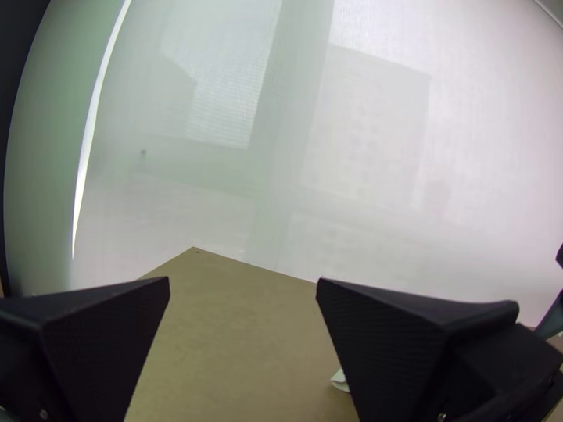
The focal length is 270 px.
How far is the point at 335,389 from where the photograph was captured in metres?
0.252

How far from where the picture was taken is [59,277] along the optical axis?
0.668m

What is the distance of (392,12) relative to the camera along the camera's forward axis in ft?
1.659

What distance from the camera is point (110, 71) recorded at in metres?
0.585

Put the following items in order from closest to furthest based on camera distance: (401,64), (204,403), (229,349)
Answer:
(204,403) → (229,349) → (401,64)

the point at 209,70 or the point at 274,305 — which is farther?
the point at 209,70

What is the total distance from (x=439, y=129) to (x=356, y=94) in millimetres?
214

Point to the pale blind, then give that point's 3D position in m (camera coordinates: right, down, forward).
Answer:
(370,156), at (0.193, -0.116, 0.554)

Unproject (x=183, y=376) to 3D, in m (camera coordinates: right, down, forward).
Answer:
(-0.091, 0.164, 0.216)

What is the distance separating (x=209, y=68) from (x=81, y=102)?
429mm

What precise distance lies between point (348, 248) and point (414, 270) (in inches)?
6.81

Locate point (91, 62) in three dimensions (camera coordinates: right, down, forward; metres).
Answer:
(-0.567, -0.473, 0.589)

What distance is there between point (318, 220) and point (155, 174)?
395 mm

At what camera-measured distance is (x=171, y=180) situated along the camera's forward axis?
595mm

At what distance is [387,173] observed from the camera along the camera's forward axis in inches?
21.83

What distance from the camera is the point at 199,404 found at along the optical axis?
7.37 inches

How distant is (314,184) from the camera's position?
1.869 ft

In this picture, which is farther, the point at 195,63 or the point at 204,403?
the point at 195,63
